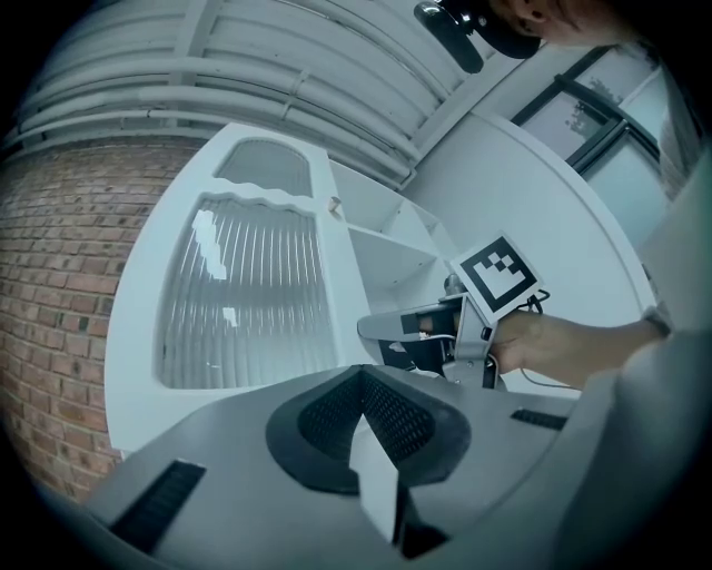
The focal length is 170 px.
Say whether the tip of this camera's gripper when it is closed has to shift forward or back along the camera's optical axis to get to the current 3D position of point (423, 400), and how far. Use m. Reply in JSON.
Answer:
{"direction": "back", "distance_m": 0.047}

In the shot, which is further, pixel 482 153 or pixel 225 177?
pixel 482 153

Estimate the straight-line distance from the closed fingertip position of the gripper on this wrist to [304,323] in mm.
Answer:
97

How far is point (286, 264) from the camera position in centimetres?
20.4

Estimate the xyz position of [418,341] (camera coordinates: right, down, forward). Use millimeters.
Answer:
(67, 64, 174)

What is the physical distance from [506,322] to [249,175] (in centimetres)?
40.7

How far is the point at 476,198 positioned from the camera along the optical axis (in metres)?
0.912

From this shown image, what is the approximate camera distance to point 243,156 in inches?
9.80

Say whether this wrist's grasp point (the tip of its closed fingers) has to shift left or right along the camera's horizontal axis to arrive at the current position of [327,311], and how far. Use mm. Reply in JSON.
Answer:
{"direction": "left", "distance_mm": 46}

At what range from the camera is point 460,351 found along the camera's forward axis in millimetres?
131

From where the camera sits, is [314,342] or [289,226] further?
[289,226]

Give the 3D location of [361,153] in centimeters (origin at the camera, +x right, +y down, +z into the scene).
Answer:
(1.8, -87.3, 95.8)

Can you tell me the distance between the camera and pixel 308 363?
0.158 metres

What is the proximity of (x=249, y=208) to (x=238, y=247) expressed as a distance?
74 mm

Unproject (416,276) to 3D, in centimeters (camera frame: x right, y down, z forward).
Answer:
(21.6, -2.5, 60.3)

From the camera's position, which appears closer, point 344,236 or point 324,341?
point 324,341

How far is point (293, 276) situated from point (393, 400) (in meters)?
0.174

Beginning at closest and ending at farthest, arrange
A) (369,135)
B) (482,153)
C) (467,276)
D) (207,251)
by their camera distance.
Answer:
(467,276) < (207,251) < (482,153) < (369,135)

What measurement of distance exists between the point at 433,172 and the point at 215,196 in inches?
59.86

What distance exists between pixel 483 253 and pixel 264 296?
22.1cm

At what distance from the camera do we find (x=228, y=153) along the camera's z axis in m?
0.225

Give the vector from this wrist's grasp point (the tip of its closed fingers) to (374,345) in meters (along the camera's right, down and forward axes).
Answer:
(0.012, 0.026, 0.097)

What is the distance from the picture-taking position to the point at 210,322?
13.6 cm

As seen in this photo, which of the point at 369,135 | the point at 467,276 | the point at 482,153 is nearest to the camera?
the point at 467,276

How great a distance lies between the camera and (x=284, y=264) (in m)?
0.202

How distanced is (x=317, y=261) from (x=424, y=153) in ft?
5.096

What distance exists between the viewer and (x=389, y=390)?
0.257 feet
